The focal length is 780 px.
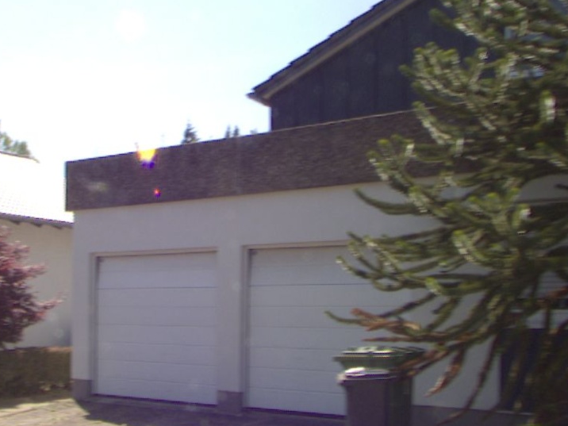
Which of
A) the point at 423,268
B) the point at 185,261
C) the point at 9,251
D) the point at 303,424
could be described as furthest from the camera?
the point at 9,251

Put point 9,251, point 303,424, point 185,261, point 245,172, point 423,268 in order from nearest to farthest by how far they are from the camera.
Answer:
point 423,268
point 303,424
point 245,172
point 185,261
point 9,251

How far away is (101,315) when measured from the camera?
1165cm

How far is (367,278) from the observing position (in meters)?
7.86

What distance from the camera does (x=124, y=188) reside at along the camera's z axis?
37.3ft

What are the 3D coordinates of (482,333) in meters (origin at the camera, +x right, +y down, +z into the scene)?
(1.73, 1.04, 7.17)

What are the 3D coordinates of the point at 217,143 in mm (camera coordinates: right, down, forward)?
(-919, -891, 10636)

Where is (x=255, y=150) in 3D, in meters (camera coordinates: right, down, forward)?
(-0.41, -0.78, 10.36)

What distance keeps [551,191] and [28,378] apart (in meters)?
9.36

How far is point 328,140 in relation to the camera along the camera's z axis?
9.87 meters

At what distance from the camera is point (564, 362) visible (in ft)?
22.6

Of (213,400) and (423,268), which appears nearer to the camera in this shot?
(423,268)

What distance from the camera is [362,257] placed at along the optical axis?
805cm

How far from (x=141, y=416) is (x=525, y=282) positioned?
224 inches

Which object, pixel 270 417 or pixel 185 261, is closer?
pixel 270 417

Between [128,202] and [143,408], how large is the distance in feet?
9.50

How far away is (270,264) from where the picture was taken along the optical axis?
34.2 ft

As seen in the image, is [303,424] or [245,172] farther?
[245,172]

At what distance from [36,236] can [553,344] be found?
14577mm

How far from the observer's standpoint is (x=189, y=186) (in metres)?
10.8

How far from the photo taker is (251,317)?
10408 mm

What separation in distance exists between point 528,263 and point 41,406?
9168mm

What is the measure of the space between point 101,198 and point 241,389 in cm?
356
